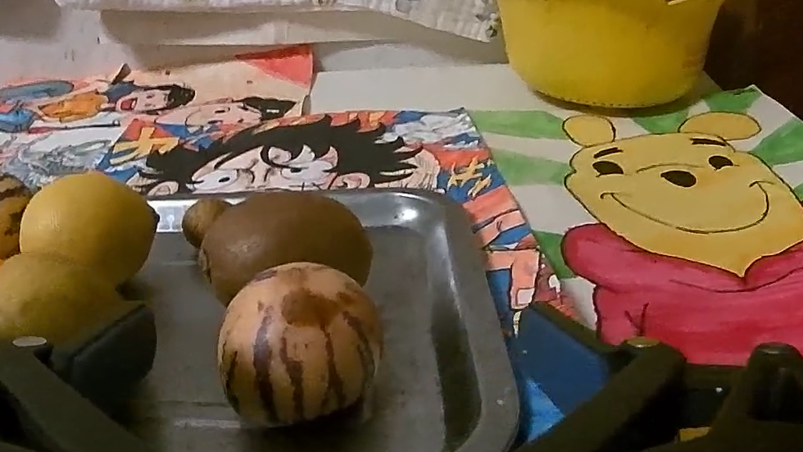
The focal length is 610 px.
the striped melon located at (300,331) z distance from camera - 16.3 centimeters.
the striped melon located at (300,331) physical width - 4.9 centimeters.
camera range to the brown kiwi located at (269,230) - 21.7 centimeters.
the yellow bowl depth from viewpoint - 39.3 centimeters.
